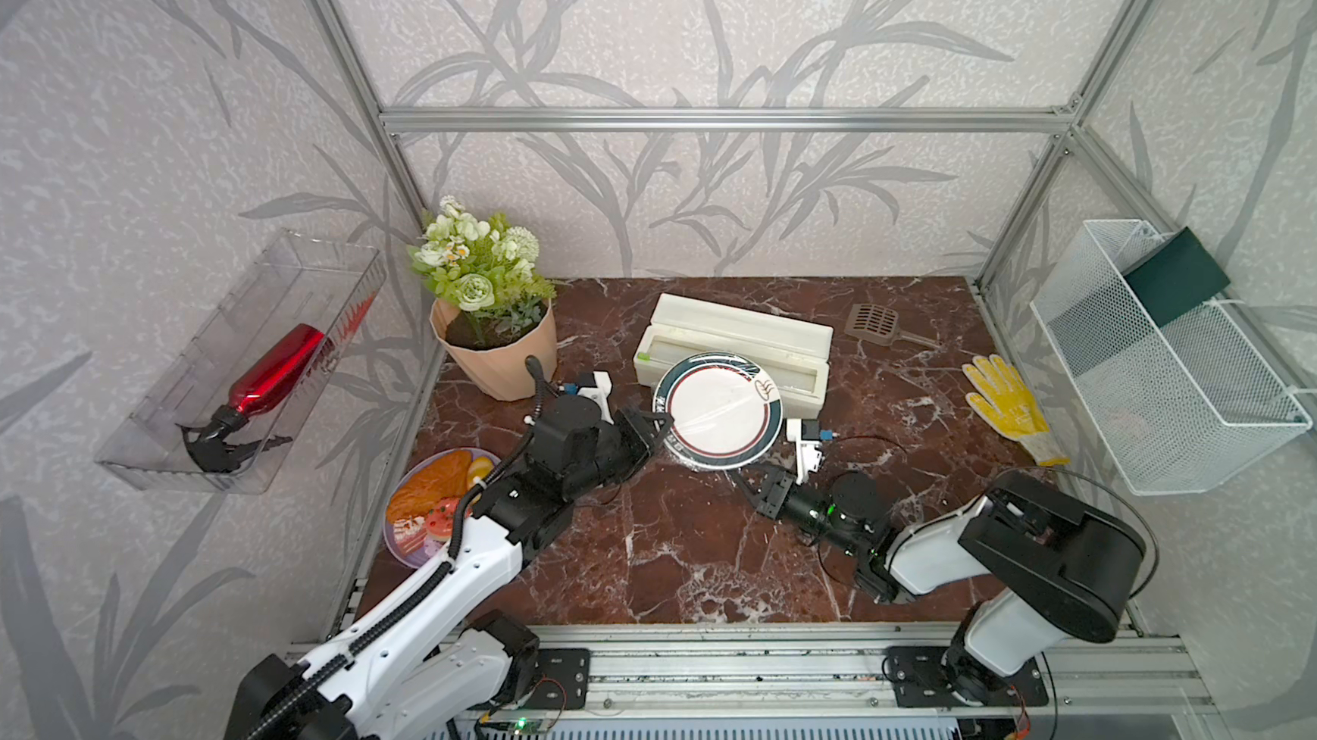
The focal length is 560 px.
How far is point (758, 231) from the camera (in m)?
1.182
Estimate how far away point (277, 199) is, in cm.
76.1
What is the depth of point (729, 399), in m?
0.796
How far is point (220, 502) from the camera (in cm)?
67.5
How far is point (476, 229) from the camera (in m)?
0.859
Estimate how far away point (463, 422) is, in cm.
101.5
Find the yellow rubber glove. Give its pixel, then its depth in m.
(1000, 409), 1.016 m
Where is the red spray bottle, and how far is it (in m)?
(217, 444), 0.598 m
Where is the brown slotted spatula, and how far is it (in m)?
(875, 323), 1.127 m
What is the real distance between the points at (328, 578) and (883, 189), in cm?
117.3
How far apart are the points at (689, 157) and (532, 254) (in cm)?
35.4
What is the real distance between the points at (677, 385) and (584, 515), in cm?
28.3
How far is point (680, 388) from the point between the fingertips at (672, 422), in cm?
5.6
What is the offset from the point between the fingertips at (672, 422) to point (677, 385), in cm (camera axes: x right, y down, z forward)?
0.5, -4.8, 3.3
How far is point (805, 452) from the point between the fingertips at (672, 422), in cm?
18.8
